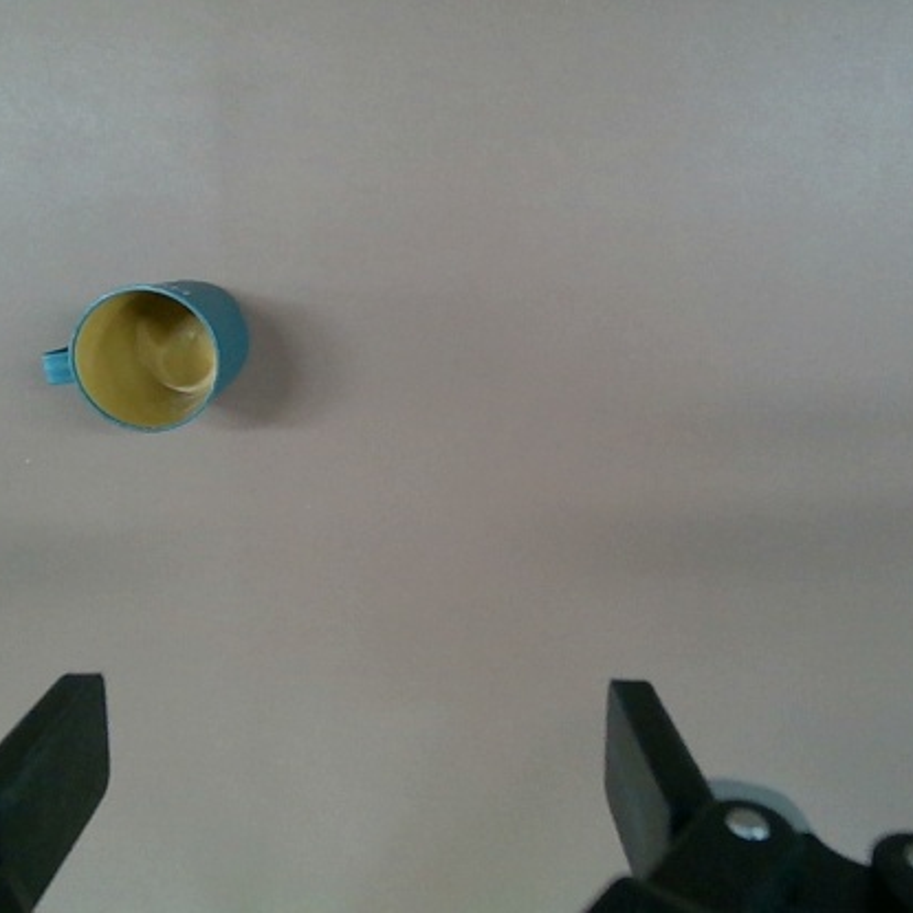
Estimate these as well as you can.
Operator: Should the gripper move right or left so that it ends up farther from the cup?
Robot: Right.
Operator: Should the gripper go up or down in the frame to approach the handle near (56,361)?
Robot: Up.
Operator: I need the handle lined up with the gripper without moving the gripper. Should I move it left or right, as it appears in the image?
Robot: Right.
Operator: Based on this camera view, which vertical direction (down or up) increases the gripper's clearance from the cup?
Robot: Down.
